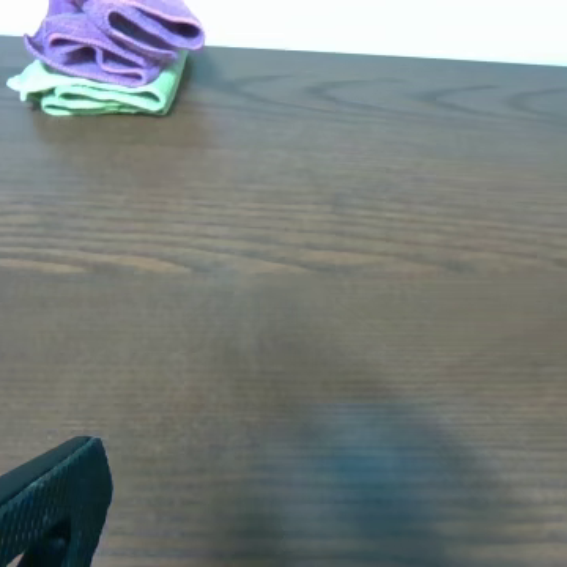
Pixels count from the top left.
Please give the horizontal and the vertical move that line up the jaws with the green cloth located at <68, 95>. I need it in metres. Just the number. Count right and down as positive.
(-0.222, -0.028)
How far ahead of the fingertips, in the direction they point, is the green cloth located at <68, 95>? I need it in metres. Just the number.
0.371
